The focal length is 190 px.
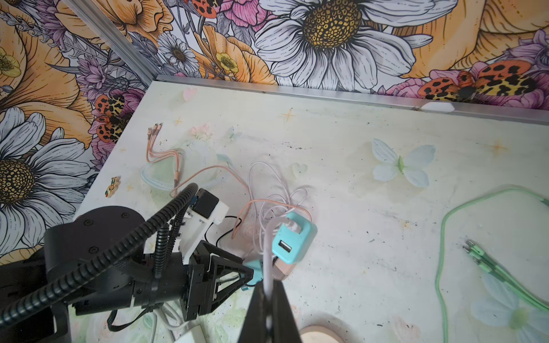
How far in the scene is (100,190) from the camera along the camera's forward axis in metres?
0.56

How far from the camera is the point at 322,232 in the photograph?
35.6 centimetres

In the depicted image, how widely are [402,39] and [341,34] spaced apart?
10.0 centimetres

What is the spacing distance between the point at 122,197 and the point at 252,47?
1.631 ft

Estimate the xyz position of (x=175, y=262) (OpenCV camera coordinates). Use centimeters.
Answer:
(-12.1, 9.7, 24.8)

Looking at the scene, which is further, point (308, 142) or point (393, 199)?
point (308, 142)

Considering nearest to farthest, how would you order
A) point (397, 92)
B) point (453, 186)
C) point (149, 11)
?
point (453, 186) < point (397, 92) < point (149, 11)

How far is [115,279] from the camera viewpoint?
0.606 ft

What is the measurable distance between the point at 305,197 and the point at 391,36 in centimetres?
29.9

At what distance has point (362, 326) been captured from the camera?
0.30m

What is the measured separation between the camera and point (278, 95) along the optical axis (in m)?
0.49

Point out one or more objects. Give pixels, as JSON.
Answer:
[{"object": "teal plug", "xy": [292, 239]}, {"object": "pale cable", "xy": [268, 258]}]

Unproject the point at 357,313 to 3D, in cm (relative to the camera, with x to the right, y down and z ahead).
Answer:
(14.1, 19.6, 30.4)

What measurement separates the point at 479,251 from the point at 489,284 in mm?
42

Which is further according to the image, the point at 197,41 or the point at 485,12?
the point at 197,41

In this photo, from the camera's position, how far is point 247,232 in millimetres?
394

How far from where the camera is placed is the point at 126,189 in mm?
531

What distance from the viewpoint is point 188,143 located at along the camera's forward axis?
52.2 centimetres
